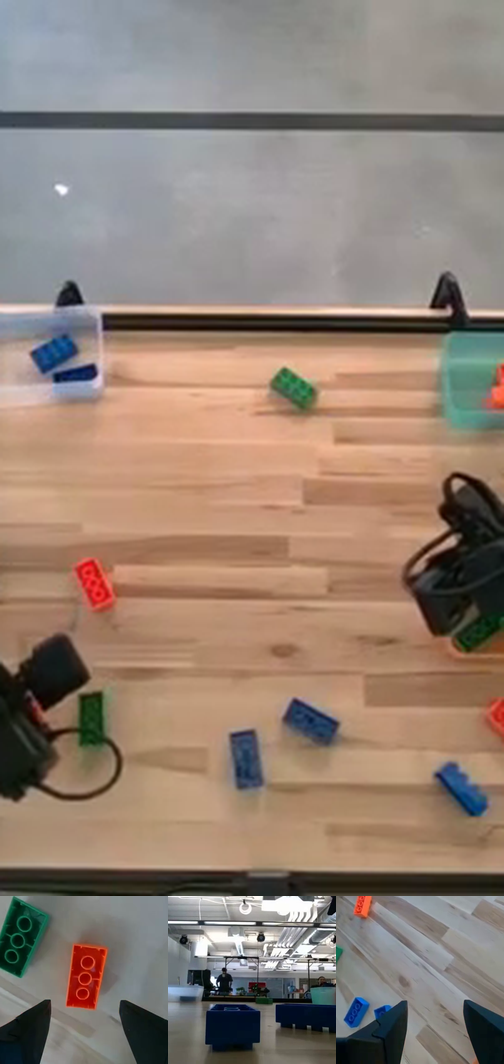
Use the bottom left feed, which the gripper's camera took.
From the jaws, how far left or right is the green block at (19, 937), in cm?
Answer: 6.2 cm to the left
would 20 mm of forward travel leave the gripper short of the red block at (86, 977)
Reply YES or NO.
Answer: YES
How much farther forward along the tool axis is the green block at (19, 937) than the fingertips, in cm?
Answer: 5.2 cm
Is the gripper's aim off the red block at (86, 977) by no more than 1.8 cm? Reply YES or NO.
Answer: YES
